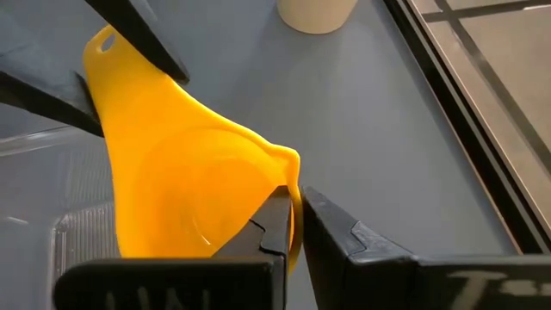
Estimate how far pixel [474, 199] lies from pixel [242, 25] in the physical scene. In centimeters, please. 31.4
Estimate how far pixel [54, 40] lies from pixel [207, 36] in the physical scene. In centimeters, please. 17.0
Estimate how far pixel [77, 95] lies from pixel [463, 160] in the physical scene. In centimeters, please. 32.3
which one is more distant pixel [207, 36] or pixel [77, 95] pixel [207, 36]
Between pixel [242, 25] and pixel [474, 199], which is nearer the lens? pixel [474, 199]
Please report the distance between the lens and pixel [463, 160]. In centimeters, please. 28.3
